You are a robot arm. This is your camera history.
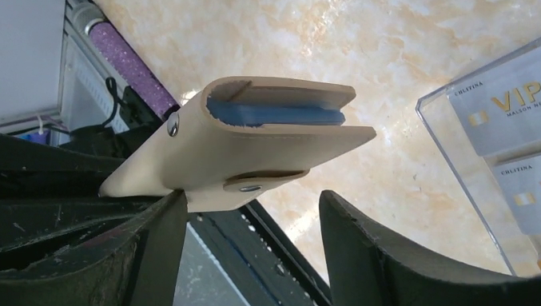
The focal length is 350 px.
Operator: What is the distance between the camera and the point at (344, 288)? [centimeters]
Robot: 11 centimetres.
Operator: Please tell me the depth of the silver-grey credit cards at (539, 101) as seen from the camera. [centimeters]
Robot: I'd estimate 22 centimetres.
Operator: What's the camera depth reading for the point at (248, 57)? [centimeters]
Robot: It's 37 centimetres away.
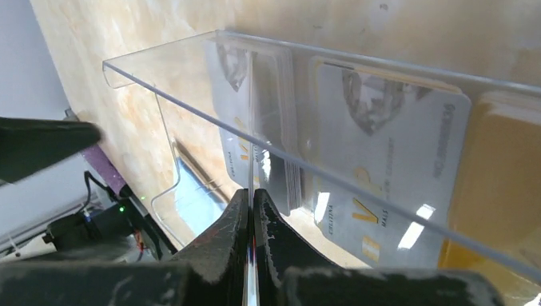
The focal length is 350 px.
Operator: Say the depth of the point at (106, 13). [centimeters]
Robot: The point at (106, 13) sits about 30 centimetres away.
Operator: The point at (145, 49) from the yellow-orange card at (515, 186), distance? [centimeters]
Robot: roughly 24 centimetres
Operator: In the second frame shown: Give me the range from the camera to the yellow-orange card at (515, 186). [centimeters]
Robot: It's about 10 centimetres away.
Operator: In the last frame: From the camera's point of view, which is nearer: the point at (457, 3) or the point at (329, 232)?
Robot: The point at (457, 3) is nearer.
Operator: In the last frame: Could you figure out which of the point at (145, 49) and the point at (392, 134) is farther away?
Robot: The point at (145, 49), I'd say.
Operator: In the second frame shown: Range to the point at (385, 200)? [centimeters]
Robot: Approximately 13 centimetres.
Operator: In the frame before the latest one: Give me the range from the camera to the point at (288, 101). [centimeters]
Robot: About 11 centimetres.
